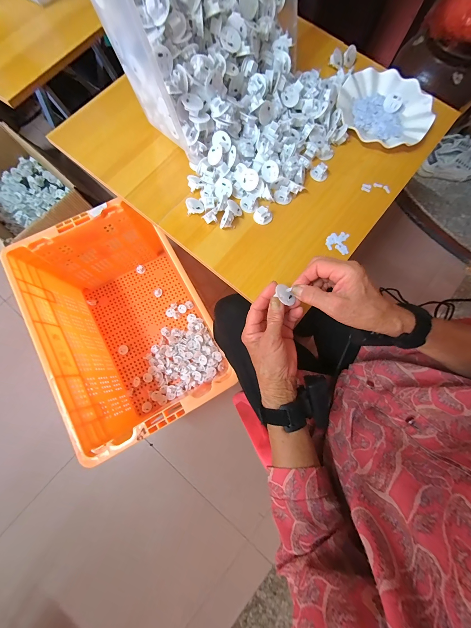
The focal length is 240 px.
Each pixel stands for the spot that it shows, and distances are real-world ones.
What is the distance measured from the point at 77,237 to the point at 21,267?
0.165 m

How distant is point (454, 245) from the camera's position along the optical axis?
0.942 meters

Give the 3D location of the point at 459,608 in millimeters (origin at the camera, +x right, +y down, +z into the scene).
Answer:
(130, 171, 138)

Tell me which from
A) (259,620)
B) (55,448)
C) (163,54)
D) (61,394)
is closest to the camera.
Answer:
(163,54)

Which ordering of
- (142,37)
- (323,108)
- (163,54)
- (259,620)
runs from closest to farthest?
(142,37)
(163,54)
(323,108)
(259,620)

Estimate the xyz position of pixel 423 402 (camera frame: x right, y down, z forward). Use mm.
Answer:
(227, 108, 287)

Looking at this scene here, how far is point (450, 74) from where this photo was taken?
784 millimetres

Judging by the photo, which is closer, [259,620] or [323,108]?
[323,108]

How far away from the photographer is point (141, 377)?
0.830 m

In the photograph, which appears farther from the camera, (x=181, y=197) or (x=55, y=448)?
(x=55, y=448)

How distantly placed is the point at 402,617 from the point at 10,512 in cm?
132.6

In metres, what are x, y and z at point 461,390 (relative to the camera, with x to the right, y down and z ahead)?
(0.260, 0.088, 0.273)

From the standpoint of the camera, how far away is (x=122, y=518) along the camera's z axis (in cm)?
106.4

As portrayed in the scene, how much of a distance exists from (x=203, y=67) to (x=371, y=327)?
43.4 cm

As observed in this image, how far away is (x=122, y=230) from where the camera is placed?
729 mm

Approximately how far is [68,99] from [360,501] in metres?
1.254

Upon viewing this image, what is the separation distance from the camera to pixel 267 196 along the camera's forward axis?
16.38 inches

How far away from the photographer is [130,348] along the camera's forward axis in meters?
0.853

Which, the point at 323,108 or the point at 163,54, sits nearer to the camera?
the point at 163,54

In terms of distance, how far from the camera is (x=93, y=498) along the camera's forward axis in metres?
1.083

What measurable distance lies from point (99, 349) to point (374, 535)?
0.844 meters

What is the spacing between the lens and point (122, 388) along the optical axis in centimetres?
81.8

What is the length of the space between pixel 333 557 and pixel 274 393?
0.169 meters
